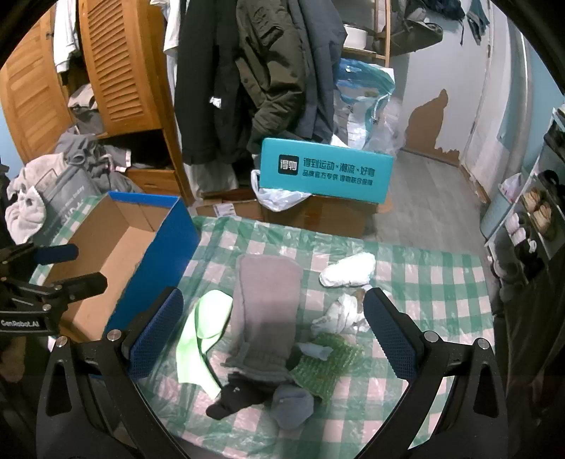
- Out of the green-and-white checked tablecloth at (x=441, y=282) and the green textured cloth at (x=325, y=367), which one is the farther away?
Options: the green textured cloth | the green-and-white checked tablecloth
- the green-and-white checked tablecloth
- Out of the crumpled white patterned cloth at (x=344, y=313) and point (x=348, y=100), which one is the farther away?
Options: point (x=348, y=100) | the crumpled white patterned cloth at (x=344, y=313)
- point (x=348, y=100)
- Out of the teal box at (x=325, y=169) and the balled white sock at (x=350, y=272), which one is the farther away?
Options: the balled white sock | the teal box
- the teal box
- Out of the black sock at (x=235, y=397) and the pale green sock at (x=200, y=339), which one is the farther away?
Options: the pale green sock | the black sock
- the pale green sock
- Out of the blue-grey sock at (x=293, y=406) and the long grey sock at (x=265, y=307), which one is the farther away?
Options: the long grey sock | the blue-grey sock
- the long grey sock
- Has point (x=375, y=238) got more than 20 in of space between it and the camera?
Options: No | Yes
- Yes
